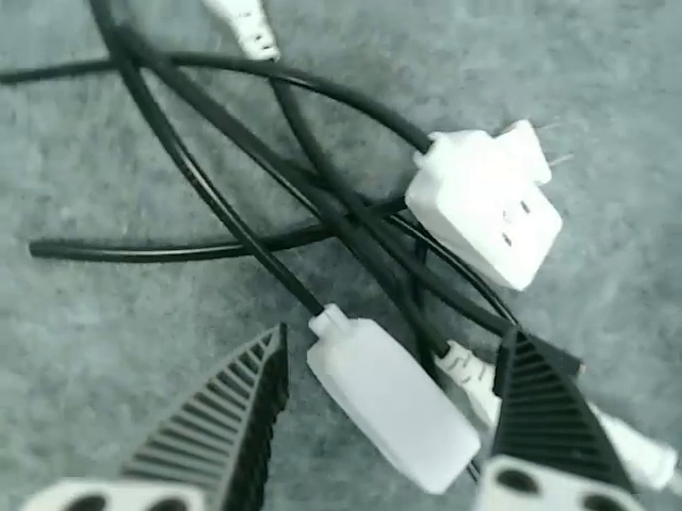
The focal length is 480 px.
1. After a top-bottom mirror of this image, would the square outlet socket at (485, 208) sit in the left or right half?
Right
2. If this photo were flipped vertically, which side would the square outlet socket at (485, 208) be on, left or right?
Right
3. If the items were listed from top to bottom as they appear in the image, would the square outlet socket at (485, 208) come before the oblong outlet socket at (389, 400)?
Yes
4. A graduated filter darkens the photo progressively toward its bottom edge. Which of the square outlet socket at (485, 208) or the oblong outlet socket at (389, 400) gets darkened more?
The oblong outlet socket
